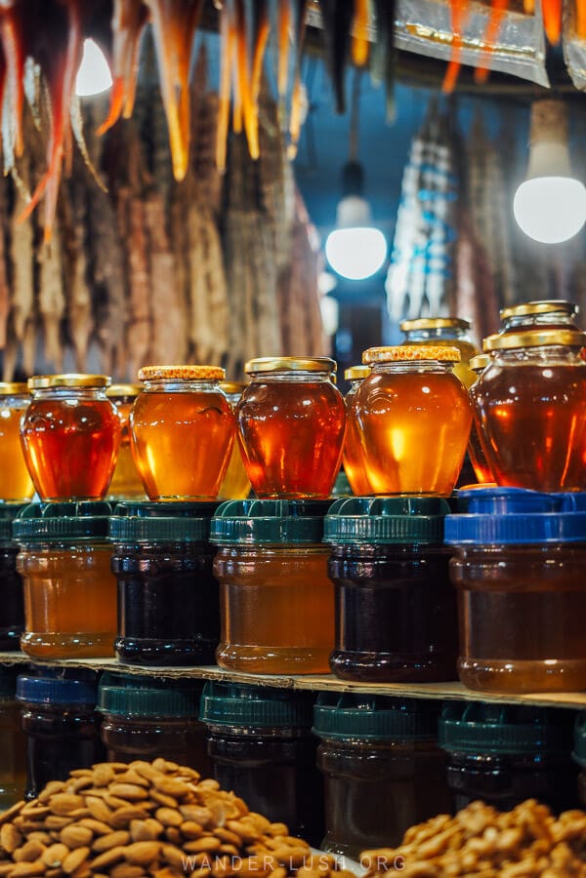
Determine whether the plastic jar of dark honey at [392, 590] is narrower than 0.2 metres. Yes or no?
yes
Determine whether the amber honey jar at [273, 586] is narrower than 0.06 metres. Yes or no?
no
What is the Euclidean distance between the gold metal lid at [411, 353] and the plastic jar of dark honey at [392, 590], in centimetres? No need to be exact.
21 centimetres
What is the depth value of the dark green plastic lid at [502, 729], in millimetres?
1562 millimetres
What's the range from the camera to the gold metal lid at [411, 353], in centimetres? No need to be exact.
170 centimetres
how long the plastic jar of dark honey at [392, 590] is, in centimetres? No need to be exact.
15 centimetres
